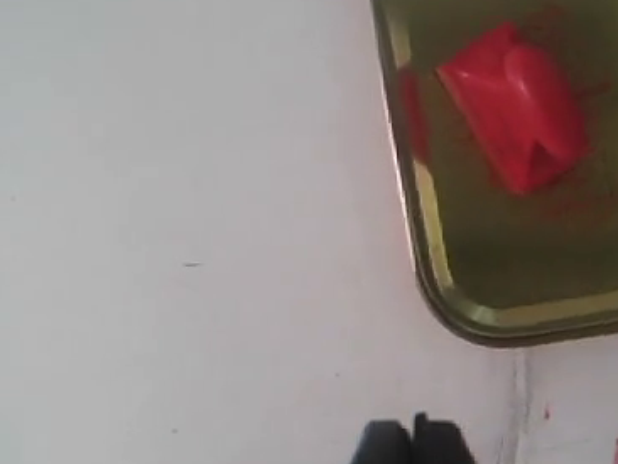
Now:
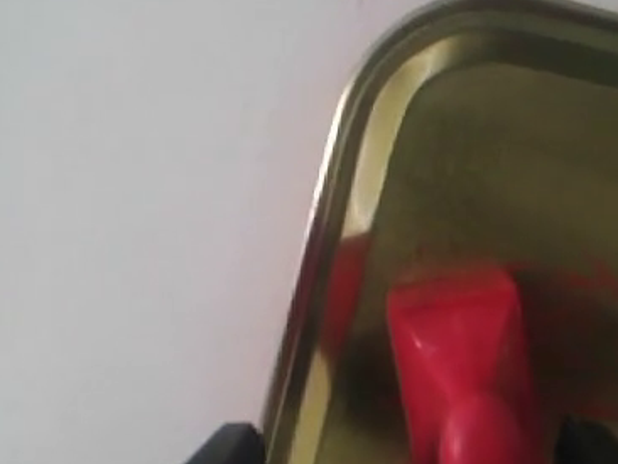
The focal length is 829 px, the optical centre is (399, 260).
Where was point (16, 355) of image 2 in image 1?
[226, 203]
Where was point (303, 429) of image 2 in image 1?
[415, 176]
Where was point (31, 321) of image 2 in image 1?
[227, 178]
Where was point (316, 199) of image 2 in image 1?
[367, 30]
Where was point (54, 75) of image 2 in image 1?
[182, 21]
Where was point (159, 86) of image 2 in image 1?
[246, 3]
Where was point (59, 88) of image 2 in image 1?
[188, 28]
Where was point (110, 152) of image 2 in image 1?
[233, 55]
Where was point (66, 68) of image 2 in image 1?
[188, 14]
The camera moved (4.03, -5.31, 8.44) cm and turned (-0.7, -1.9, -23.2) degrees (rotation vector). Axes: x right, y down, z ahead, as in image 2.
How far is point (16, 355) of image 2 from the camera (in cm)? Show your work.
In image 1: (226, 203)
Lens distortion: small
With the camera's turn undone = (226, 203) rotated by (0.7, 1.9, 23.2) degrees = (292, 136)
Disparity in x = 292 − 16 = 276 px
Pixels from centre = 292 − 399 = -107 px
Depth = (focal length × move right − pixels from centre × move ahead) ÷ disparity = (829 × 4.03 − (-107) × 8.44) ÷ 276 = (3340.87 − (-903.08)) ÷ 276 = 4243.95 ÷ 276 = 15.4 cm
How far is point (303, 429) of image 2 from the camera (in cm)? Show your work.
In image 1: (415, 176)
Lens distortion: small
With the camera's turn undone = (415, 176) rotated by (0.7, 1.9, 23.2) degrees = (476, 185)
Disparity in y = 185 − 429 = -244 px
Pixels from centre = 185 − 260 = -75 px
Depth = (focal length × move down − pixels from centre × move ahead) ÷ disparity = (829 × (-5.31) − (-75) × 8.44) ÷ (-244) = (-4401.99 − (-633)) ÷ (-244) = -3768.99 ÷ (-244) = 15.4 cm
